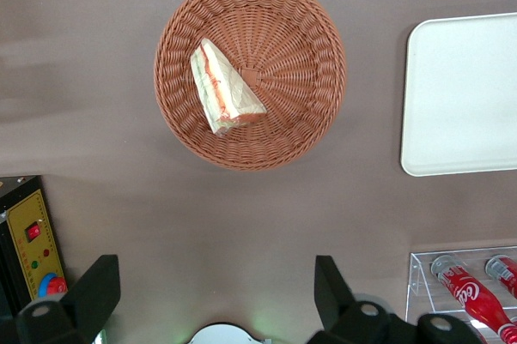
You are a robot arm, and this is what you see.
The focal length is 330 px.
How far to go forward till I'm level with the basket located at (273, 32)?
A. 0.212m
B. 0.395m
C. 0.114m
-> B. 0.395m
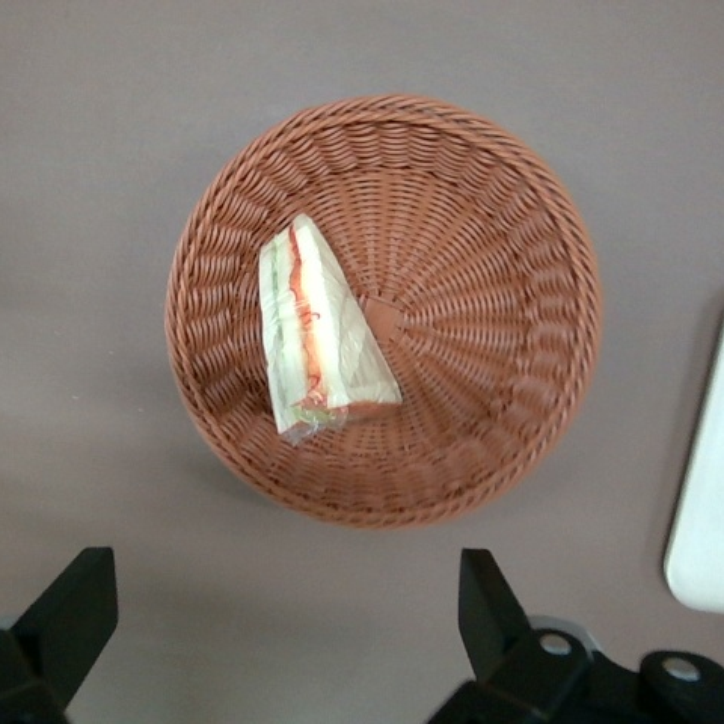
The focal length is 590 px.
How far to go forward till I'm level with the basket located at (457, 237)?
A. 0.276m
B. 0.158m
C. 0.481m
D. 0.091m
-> A. 0.276m
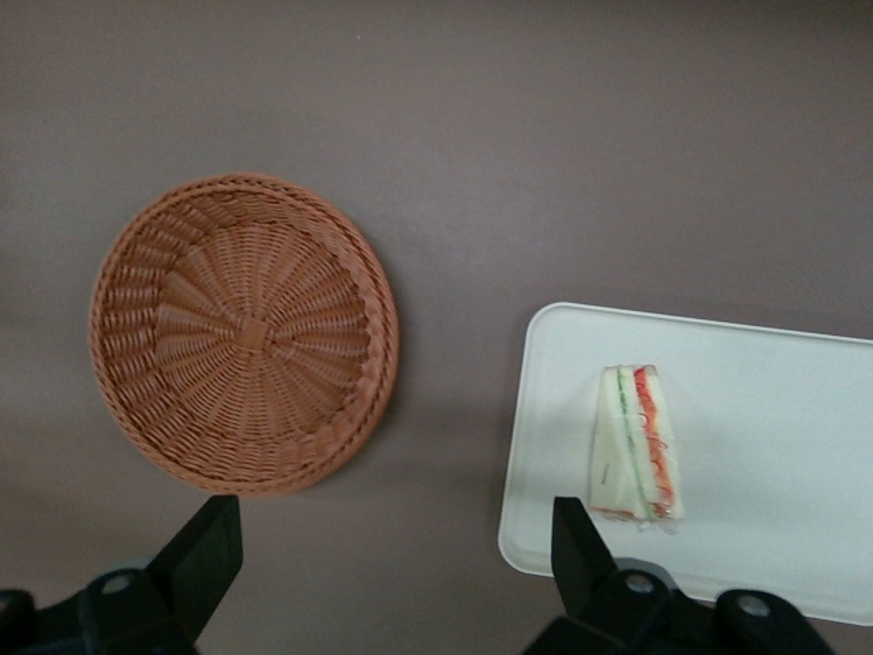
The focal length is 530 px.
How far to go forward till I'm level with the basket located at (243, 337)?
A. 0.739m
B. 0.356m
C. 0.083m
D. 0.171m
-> B. 0.356m
